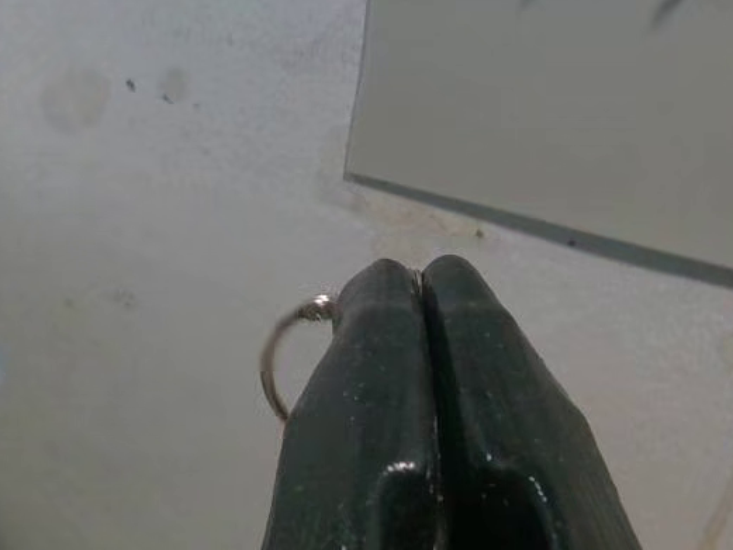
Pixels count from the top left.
The z-distance from the camera to the spot at [626, 56] is 275 mm.
For the spot at [374, 156] versus the spot at [545, 145], closer to the camera is the spot at [545, 145].
The camera depth at the spot at [473, 28] is 304 mm.
Judging by eye, the spot at [10, 269] is 564 mm from the camera.
The distance between the lens and the spot at [676, 275] is 298 mm.
A straight line from the spot at [626, 56] to the spot at [559, 100] would be 37 mm long.
The spot at [559, 100] lies at roughly 295 mm from the camera.
